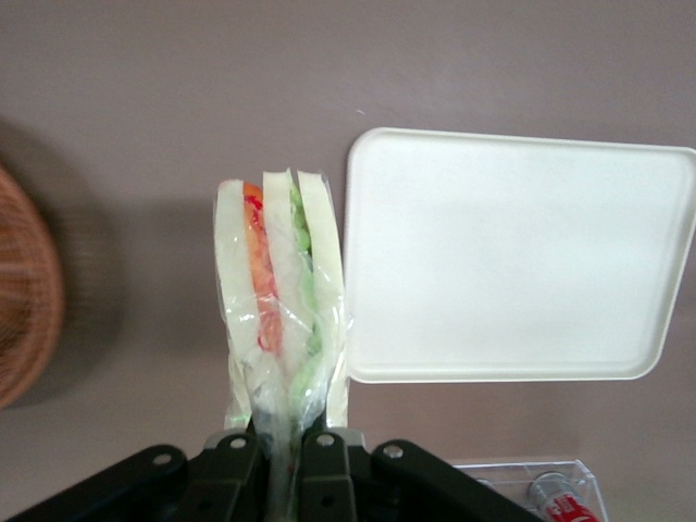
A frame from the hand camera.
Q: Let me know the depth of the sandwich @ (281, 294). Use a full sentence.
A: The estimated depth of the sandwich @ (281, 294) from the camera is 0.155 meters.
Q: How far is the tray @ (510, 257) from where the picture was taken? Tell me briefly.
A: From the lens, the tray @ (510, 257) is about 0.453 meters away.
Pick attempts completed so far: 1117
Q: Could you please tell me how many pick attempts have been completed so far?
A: 1117 pick attempts
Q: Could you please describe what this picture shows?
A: A black gripper holds a wrapped sandwich above a greyish surface, beside an empty white tray, with part of a woven brown basket at the left and a clear container holding a red and silver item at the lower right.
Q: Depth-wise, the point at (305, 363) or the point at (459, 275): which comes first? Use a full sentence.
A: Comparing how far the point at (305, 363) and the point at (459, 275) are from the camera, the nearer is the point at (305, 363).
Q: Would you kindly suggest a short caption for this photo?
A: A gripper holds a wrapped sandwich next to an empty white tray.
